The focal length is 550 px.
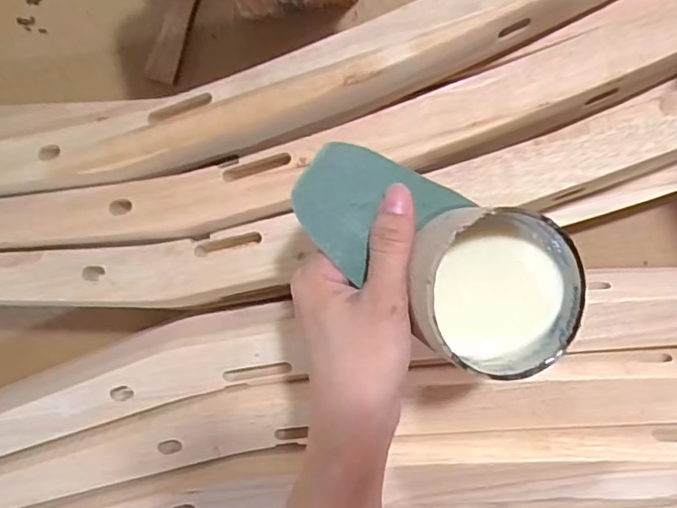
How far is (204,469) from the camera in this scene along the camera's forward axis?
0.416 m

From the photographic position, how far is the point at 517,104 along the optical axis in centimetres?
36.8

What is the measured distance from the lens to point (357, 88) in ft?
1.229

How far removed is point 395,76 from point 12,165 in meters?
0.292

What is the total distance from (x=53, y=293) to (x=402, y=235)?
286mm

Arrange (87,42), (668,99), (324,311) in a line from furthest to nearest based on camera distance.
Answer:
1. (87,42)
2. (668,99)
3. (324,311)

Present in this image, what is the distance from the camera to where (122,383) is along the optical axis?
1.370ft

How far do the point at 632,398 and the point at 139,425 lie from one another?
0.356 metres

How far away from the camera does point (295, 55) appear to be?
38.9cm

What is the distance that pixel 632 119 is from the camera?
367 mm

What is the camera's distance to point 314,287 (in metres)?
0.285

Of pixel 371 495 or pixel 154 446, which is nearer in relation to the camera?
pixel 371 495

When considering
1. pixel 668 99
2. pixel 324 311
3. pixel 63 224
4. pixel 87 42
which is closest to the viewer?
pixel 324 311

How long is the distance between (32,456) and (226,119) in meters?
0.309

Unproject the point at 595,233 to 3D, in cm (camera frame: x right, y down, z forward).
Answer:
(21.1, -1.7, 45.4)

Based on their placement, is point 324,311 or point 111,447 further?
point 111,447

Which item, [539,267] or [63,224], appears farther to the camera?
[63,224]

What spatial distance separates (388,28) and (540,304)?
0.700ft

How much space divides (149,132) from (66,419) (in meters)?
0.232

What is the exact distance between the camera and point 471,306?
0.961 ft

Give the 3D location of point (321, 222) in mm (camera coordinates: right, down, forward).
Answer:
(-9, -16, 285)

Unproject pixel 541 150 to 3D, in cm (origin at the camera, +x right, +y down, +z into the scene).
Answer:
(13.7, -7.0, 37.4)

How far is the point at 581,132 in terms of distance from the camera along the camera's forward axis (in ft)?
1.220
